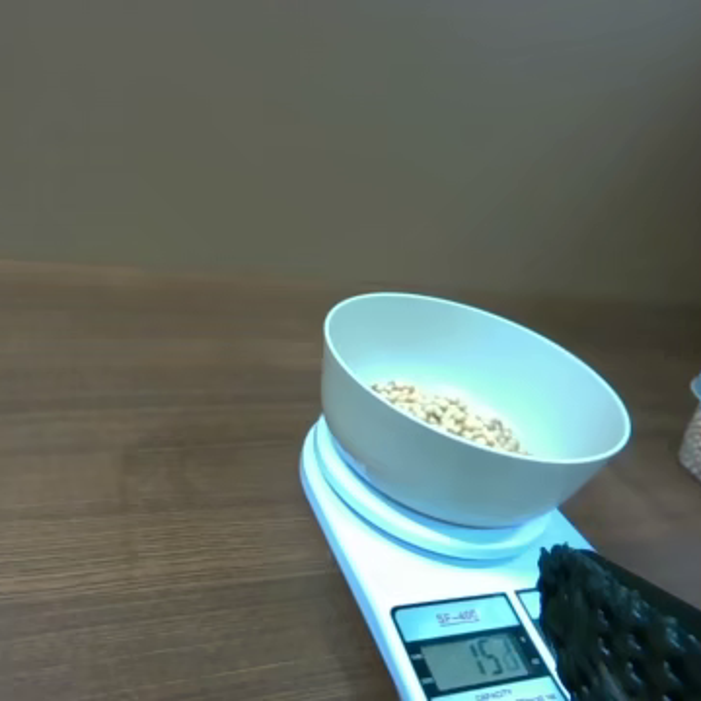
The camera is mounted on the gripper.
<question>How wide does the white bowl measure? Report lengths in centimetres. Digits only.</question>
<answer>13.6</answer>
<question>Of the two, the white scale and the white bowl, which is closest to the camera?</question>
<answer>white scale</answer>
